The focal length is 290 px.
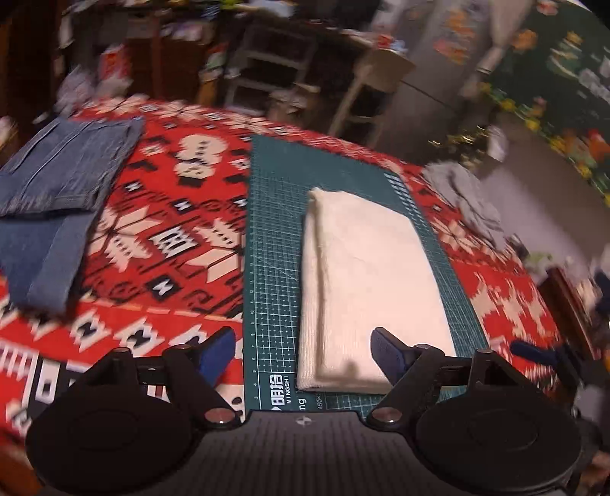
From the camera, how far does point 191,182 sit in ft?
0.995

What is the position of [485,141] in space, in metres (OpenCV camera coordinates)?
(1.028, -0.708, 1.250)

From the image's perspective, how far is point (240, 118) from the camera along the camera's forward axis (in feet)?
1.545

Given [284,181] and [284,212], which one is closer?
[284,212]

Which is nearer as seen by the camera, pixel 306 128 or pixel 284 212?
pixel 284 212

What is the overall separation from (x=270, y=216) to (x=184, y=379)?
0.826 ft

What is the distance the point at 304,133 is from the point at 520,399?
1.822ft

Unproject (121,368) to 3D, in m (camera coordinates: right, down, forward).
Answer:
(-0.062, 0.035, 0.077)

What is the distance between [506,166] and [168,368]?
1709 millimetres

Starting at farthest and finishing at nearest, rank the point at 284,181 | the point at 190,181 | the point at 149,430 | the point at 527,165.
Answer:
the point at 527,165
the point at 284,181
the point at 190,181
the point at 149,430

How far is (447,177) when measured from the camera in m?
0.578

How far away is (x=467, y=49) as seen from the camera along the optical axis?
3.554 ft

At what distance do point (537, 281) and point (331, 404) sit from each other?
4.321 ft

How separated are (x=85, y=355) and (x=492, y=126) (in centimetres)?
177.8

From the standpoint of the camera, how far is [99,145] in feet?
0.797

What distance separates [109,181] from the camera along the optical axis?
0.238 meters

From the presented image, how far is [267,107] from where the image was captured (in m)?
1.567

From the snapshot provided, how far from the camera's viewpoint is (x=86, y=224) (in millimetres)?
190

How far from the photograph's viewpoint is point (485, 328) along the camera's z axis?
0.316 meters

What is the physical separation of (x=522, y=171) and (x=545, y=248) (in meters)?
0.429

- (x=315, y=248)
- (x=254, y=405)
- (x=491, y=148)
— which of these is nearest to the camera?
(x=254, y=405)

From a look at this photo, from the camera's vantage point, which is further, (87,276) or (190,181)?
(190,181)

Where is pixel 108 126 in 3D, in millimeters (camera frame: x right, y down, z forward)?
(-251, -179, 267)
